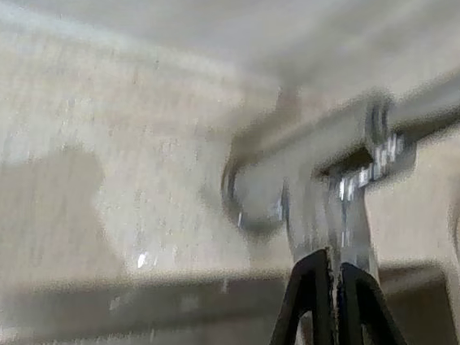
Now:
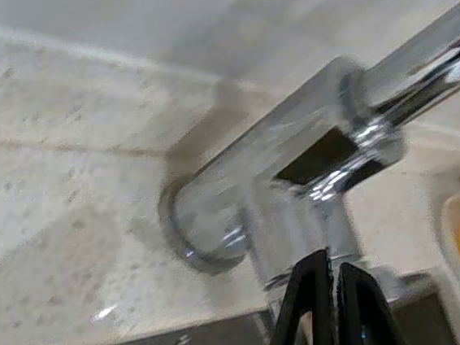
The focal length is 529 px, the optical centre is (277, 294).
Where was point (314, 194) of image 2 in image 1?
[339, 193]
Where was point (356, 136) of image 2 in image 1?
[375, 153]
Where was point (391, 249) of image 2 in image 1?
[409, 240]
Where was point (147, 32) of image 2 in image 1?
[232, 51]
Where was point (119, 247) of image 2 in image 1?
[187, 208]
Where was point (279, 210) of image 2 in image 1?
[311, 198]
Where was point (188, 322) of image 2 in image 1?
[227, 274]
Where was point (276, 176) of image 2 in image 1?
[313, 171]
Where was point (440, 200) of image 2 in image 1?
out of view
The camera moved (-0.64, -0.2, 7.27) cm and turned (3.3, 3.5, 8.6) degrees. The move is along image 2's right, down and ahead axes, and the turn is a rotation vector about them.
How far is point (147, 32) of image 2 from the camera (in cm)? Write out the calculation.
Match in image 1: (232, 51)
Lens distortion: small
With the camera's turn undone = (232, 51) rotated by (-3.3, -3.5, -8.6) degrees = (168, 97)
Parallax in y = 97 - 32 = 65 px
Pixels from centre = 97 - 294 = -197 px
Depth = (focal length * move down - pixels from centre * move ahead) / parallax = (529 * (-0.2) - (-197) * 7.27) / 65 = (-105.8 - (-1432.19)) / 65 = 1326.39 / 65 = 20.4 cm
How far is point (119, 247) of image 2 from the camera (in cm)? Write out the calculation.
Match in image 1: (187, 208)
Lens distortion: small
With the camera's turn undone = (187, 208) rotated by (-3.3, -3.5, -8.6) degrees = (145, 255)
Parallax in x = 145 - 119 = 26 px
Pixels from centre = 145 - 277 = -132 px
Depth = (focal length * move right - pixels from centre * move ahead) / parallax = (529 * (-0.64) - (-132) * 7.27) / 26 = (-338.56 - (-959.64)) / 26 = 621.08 / 26 = 23.9 cm
